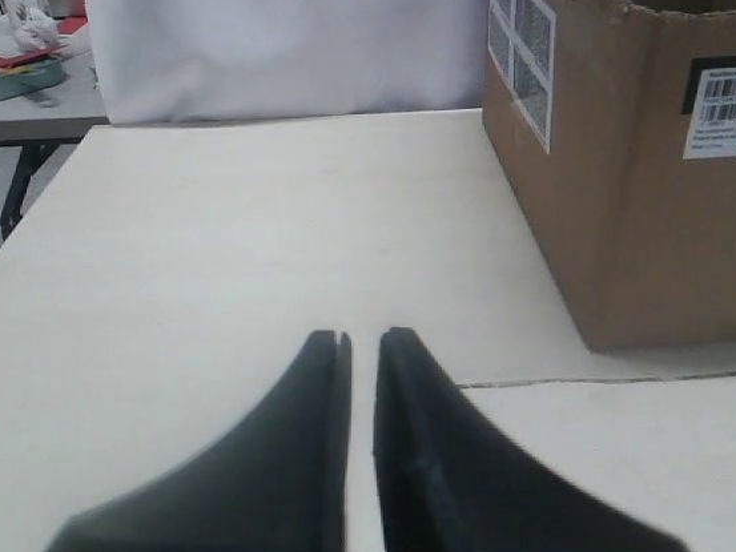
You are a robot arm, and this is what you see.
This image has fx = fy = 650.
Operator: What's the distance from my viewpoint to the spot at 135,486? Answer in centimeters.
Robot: The camera sees the spot at 135,486 at a depth of 33.5 cm.
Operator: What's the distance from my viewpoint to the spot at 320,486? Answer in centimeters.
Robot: The camera sees the spot at 320,486 at a depth of 6.6 cm.
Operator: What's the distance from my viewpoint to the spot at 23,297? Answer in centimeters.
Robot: The camera sees the spot at 23,297 at a depth of 46.1 cm.
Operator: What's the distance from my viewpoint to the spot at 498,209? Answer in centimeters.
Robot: The camera sees the spot at 498,209 at a depth of 51.8 cm.
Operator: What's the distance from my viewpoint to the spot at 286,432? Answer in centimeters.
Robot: The camera sees the spot at 286,432 at a depth of 7.9 cm.
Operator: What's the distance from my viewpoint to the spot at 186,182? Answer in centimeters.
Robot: The camera sees the spot at 186,182 at a depth of 57.9 cm.
